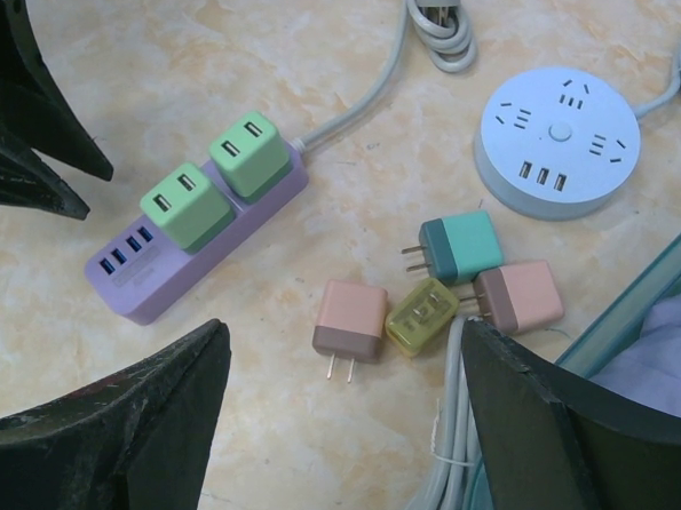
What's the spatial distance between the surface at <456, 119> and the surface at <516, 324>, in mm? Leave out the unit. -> 167
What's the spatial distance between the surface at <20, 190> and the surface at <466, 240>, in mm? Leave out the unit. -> 275
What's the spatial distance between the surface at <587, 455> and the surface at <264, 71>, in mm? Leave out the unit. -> 390
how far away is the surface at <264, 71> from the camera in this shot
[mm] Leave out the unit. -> 404
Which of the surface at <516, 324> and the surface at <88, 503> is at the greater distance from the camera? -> surface at <516, 324>
